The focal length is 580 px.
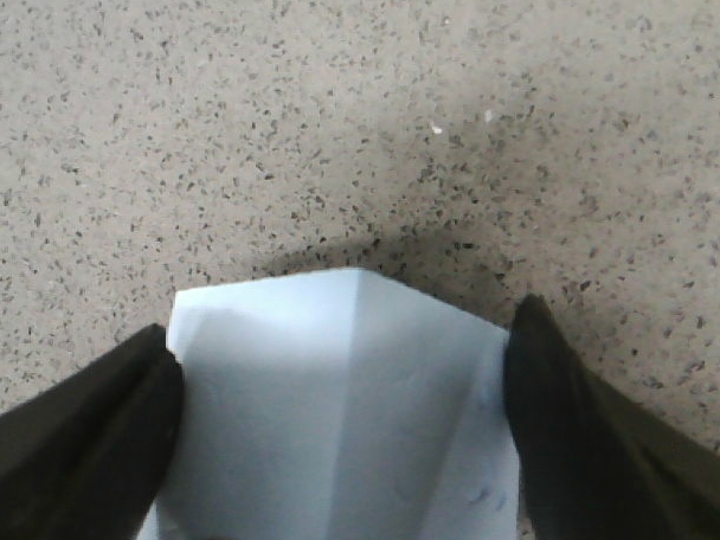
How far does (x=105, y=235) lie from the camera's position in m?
0.185

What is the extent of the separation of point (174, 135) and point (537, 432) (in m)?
0.141

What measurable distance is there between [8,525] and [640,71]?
17.8 cm

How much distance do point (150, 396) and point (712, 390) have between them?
14.2 cm

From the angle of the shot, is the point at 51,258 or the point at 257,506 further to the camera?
the point at 51,258

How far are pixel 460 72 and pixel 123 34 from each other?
4.38 inches

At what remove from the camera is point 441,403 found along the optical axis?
0.106 meters

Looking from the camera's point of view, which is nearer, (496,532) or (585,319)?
(496,532)

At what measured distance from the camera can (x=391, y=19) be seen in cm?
17.9

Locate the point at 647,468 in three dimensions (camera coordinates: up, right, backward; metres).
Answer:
(-0.024, 0.036, -0.074)

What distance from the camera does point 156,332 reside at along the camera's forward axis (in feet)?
0.333

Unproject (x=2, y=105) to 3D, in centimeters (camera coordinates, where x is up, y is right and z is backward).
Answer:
(5.5, -12.0, -19.4)

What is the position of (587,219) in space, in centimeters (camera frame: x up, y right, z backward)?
(1.4, 6.5, -16.5)

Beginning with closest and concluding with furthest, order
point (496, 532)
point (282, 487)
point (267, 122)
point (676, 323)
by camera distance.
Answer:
point (282, 487) < point (496, 532) < point (676, 323) < point (267, 122)

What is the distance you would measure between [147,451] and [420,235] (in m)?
0.101

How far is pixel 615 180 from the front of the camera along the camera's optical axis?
0.165 m

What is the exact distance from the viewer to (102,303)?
0.598 ft

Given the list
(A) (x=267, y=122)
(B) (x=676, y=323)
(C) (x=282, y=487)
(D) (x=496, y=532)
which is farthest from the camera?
(A) (x=267, y=122)

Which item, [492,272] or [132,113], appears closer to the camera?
[492,272]

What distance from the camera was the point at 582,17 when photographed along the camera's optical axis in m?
0.171

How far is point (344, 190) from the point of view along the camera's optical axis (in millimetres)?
175

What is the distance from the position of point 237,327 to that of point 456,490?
0.050 m

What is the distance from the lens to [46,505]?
0.070m
